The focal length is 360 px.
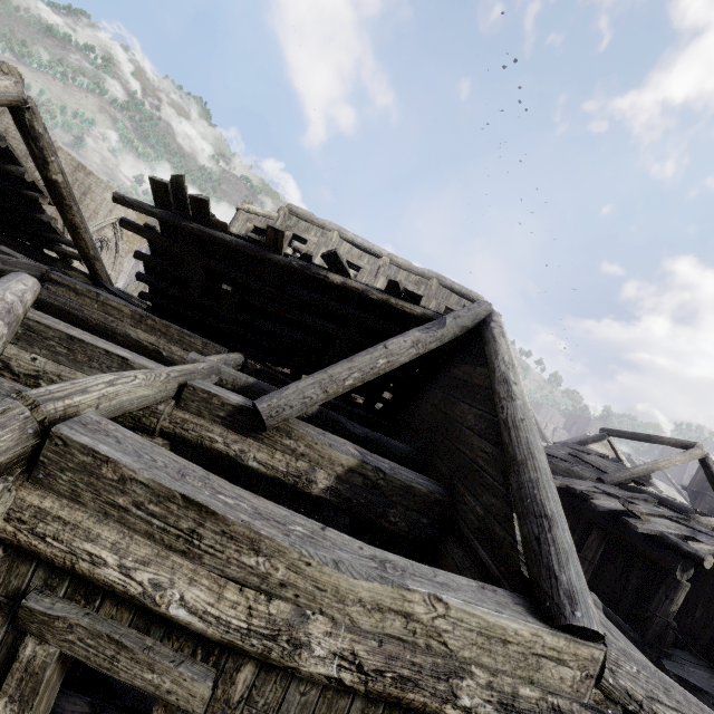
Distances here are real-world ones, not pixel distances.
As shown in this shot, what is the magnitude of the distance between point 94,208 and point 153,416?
2105cm

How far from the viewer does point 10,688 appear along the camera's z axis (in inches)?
90.6

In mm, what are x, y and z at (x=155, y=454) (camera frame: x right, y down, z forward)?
(-1480, 717, 2623)

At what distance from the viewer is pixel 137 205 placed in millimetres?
7176

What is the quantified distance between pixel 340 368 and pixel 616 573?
535 inches

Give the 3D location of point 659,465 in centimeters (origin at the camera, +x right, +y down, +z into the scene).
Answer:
(1242, 446, 1463)

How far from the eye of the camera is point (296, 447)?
4.91 metres

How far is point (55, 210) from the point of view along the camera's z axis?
58.6 ft

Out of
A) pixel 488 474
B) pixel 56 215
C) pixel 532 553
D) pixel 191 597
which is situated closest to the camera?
pixel 191 597

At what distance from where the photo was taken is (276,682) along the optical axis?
8.17 feet

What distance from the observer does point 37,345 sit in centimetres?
450

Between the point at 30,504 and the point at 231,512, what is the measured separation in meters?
1.25

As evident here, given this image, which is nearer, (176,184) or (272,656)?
(272,656)

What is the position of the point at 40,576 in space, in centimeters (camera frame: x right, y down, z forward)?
(-212, 147, 239)

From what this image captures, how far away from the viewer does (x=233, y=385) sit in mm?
6449

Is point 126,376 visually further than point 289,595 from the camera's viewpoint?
Yes

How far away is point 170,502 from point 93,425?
820mm

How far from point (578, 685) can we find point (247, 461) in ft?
12.9

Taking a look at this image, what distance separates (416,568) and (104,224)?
2514cm

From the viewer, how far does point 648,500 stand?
1253 cm

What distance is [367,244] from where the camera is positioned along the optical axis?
565 inches

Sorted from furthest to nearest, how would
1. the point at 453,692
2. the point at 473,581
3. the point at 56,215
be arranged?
the point at 56,215
the point at 473,581
the point at 453,692
